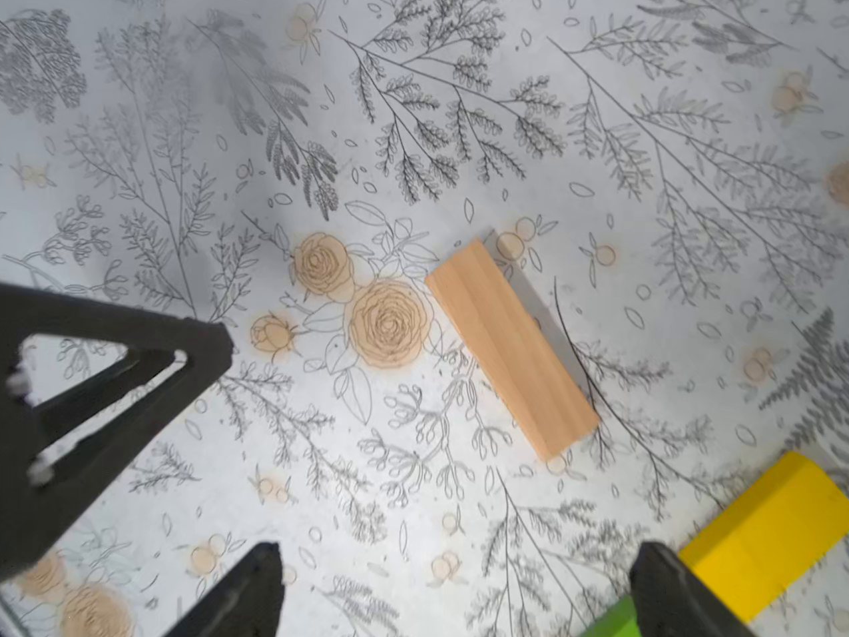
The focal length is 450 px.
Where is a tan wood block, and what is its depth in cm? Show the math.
Pixel: (528, 376)
Opposite edges: (450, 258), (572, 442)
Size in the image = √((572 − 450)² + (442 − 258)²) = 221 px
True size ≈ 8.9 cm
Distance = focal length × true size / size in the image = 450 × 8.9 / 221 = 18.1 cm
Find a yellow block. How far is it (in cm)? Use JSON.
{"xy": [790, 518], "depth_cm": 17.9}
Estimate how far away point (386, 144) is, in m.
0.206
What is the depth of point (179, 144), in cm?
21.4
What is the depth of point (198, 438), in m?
0.214
